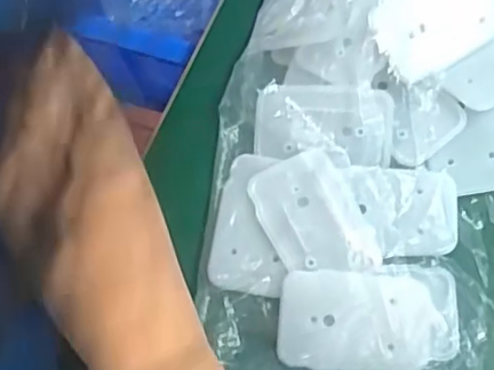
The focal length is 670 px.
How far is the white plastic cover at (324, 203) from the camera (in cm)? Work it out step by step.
Opposite edges: (297, 154), (363, 270)
Actual size ≈ 6.4 cm
Apparent size = √((363 − 297)² + (270 − 154)²) = 133 px
Depth = focal length × actual size / apparent size = 670 × 6.4 / 133 = 32.2 cm
